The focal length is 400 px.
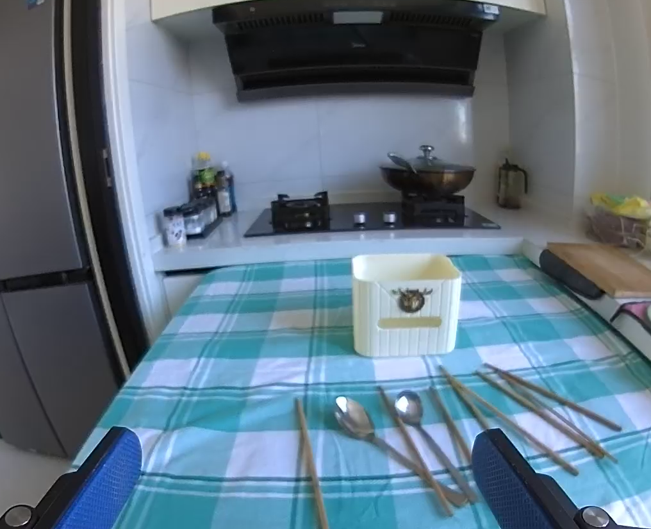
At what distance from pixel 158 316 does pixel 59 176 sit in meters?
0.50

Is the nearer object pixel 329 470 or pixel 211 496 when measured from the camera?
pixel 211 496

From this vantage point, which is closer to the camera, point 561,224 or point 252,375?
point 252,375

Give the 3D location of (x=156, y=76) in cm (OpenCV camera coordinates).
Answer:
(-51.6, -61.0, 107.0)

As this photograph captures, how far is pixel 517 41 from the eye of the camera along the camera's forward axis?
4.058 feet

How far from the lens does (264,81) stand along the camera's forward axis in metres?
1.33

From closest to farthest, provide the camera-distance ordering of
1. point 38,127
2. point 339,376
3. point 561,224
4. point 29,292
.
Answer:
1. point 339,376
2. point 38,127
3. point 29,292
4. point 561,224

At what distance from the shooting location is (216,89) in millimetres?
1427

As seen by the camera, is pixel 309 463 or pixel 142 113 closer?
pixel 309 463

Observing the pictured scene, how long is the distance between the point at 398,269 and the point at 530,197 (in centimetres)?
98.3

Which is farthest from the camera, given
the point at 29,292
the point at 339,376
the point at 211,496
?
the point at 29,292

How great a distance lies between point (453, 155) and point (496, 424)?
129.4 cm

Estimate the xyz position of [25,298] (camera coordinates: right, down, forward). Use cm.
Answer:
(-95.5, 7.4, 99.9)

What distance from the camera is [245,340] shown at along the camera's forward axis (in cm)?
65.7

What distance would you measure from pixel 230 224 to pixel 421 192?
0.63 metres

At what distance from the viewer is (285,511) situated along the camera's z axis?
32.6 cm

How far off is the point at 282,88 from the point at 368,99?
33.8 cm

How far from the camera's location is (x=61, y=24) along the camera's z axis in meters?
0.75

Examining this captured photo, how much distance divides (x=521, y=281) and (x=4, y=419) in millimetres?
1953

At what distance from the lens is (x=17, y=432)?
1.20m

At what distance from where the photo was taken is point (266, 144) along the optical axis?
1.50 metres

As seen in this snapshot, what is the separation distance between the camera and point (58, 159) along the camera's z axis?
87.3 centimetres

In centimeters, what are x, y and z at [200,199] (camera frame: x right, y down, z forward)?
(-40.7, -22.2, 125.7)
